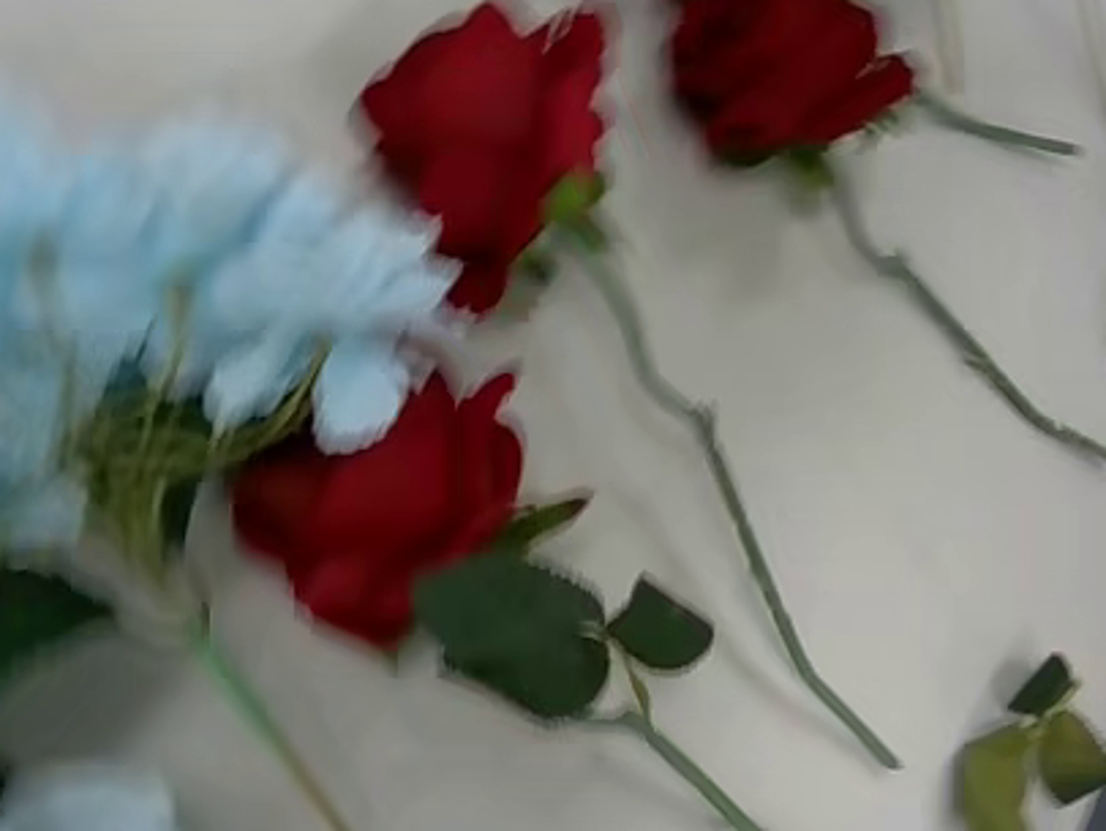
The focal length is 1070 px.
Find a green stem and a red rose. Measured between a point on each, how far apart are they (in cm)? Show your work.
Green stem: at (701, 423), depth ≈ 39.4 cm
Red rose: at (355, 543), depth ≈ 26.7 cm
Gap across the image ≈ 10.9 cm
Depth gap = 39.4 - 26.7 = 12.7 cm
Straight-line distance = √(gap across the image² + depth gap²) = √(10.9² + 12.7²) = 16.7 cm
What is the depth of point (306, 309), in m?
0.22
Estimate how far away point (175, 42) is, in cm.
31.4
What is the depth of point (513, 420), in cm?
35.4
